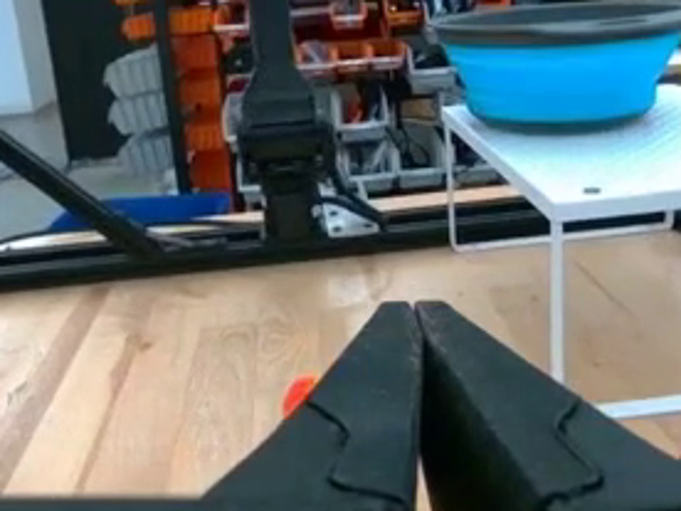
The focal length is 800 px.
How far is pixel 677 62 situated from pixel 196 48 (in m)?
1.48

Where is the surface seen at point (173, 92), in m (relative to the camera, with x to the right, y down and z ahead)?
(-0.553, -0.543, 2.618)

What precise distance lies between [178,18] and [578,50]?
223.7 cm

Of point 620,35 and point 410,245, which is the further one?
point 410,245

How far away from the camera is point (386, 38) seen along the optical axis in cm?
227.6

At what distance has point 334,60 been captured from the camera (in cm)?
227.6

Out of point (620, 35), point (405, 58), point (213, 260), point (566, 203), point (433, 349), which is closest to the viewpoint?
point (433, 349)

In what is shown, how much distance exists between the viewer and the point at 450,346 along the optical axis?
89 mm

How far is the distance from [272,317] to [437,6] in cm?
175.8

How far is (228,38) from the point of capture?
254.0 centimetres

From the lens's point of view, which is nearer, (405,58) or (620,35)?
(620,35)

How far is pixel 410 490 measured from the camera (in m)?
0.06

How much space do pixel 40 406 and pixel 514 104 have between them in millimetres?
389

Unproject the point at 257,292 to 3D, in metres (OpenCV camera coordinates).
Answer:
(-0.072, 0.031, 0.701)

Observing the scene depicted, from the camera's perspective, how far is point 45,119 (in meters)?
4.94

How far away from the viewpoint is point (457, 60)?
584mm

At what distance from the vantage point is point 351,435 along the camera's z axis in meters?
0.07

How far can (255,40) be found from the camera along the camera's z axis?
72.5cm

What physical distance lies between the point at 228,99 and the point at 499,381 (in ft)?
8.54

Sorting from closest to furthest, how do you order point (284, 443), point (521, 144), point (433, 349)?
point (284, 443) → point (433, 349) → point (521, 144)

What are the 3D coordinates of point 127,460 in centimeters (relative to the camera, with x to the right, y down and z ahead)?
(-12.5, 12.0, 47.7)

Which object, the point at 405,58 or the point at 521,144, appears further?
the point at 405,58

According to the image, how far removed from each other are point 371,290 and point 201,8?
2081 millimetres
